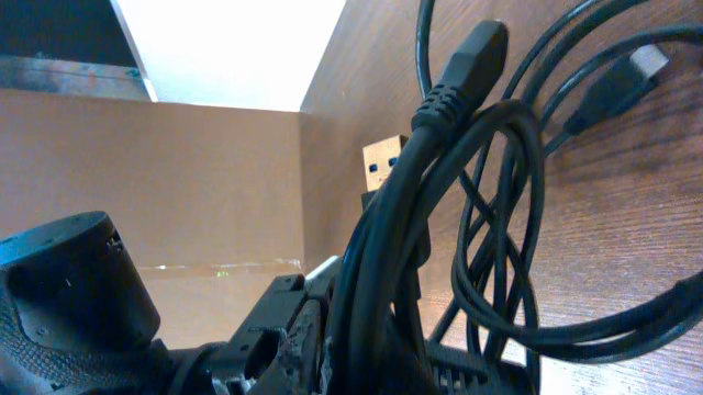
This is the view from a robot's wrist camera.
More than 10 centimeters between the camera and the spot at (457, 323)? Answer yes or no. Yes.
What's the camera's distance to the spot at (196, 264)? 81.8 centimeters.
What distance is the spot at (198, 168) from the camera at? 87.2 centimeters.
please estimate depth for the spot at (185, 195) 84.8 centimeters.
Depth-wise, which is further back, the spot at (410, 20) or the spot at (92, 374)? The spot at (410, 20).
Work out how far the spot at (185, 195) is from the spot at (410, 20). 67.7 centimeters.
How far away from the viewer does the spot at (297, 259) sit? 89.3 centimeters.
